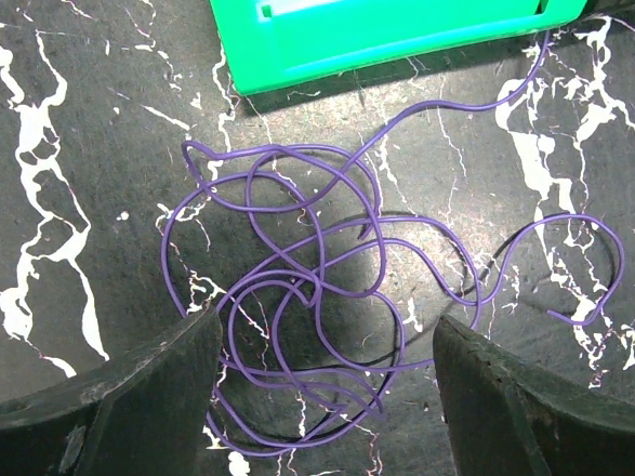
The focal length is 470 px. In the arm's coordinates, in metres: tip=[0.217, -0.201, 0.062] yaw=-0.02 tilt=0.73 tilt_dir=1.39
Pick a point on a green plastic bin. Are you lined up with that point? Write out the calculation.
Green plastic bin: at (295, 40)
Spot straight below the gripper: (313, 300)
Offset right in the image ≈ -0.008 m
Offset up in the image ≈ 0.085 m
Image right, in the arm's axes = (cos(yaw), sin(yaw)) = (cos(-0.02), sin(-0.02)) = (1.000, -0.020)
Image up, in the arm's axes = (-sin(yaw), cos(yaw)) = (0.020, 1.000)
Move = offset right × image right + offset up × image up = -0.008 × (1.000, -0.020) + 0.085 × (0.020, 1.000) = (-0.006, 0.085) m
New position = tip + move = (0.217, -0.201) + (-0.006, 0.085) = (0.211, -0.116) m
Length of the move = √((-0.006)² + 0.085²) = 0.085 m
Lined up (within 0.02 m)? 0.085 ≥ 0.02, so no
